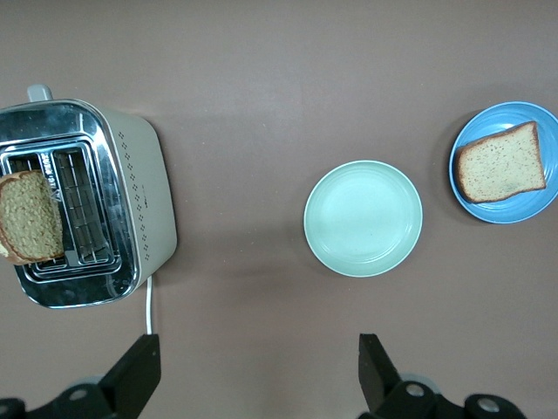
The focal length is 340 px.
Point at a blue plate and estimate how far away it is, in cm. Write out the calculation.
Position in the image: (500, 117)
Endpoints: (503, 103), (503, 223)
Span in pixels = 223 - 103 = 120 px
Physical span ≈ 19.9 cm
Distance from the camera = focal length · physical span / span in pixels = 340 · 19.9 / 120 = 56.4 cm
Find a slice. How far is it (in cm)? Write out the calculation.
Position in the image: (499, 166)
Endpoints: (456, 177), (539, 154)
Span in pixels = √((539 - 456)² + (177 - 154)²) = 86 px
Physical span ≈ 14.3 cm
Distance from the camera = focal length · physical span / span in pixels = 340 · 14.3 / 86 = 56.5 cm
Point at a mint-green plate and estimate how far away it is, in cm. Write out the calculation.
Position in the image: (363, 213)
Endpoints: (304, 218), (421, 218)
Span in pixels = 421 - 304 = 117 px
Physical span ≈ 19.9 cm
Distance from the camera = focal length · physical span / span in pixels = 340 · 19.9 / 117 = 57.8 cm
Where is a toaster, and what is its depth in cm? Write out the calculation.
Position in the image: (98, 154)
Endpoints: (73, 100), (104, 302)
Span in pixels = √((104 - 73)² + (302 - 100)²) = 204 px
Physical span ≈ 24.2 cm
Distance from the camera = focal length · physical span / span in pixels = 340 · 24.2 / 204 = 40.3 cm
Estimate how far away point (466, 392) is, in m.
0.65
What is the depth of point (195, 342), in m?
0.62
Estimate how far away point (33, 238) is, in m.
0.39
